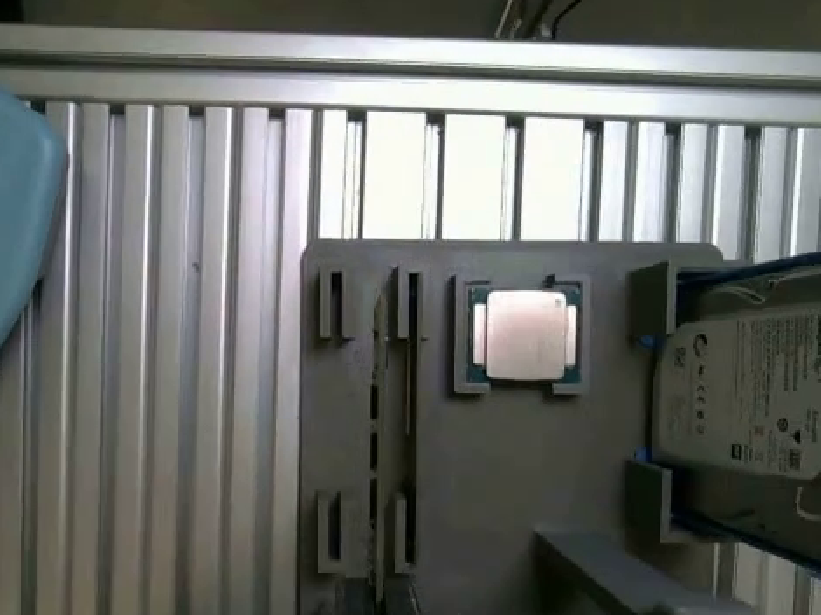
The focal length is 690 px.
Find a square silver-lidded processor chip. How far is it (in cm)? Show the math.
Position in the image: (524, 320)
Opposite edges: (527, 290), (527, 380)
Apparent size = 380 - 290 = 90 px
Physical size ~ 4.2 cm
Distance from the camera = focal length * physical size / apparent size = 690 * 4.2 / 90 = 32.2 cm
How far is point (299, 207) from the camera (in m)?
0.346
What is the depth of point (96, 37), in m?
0.341
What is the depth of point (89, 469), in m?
0.348
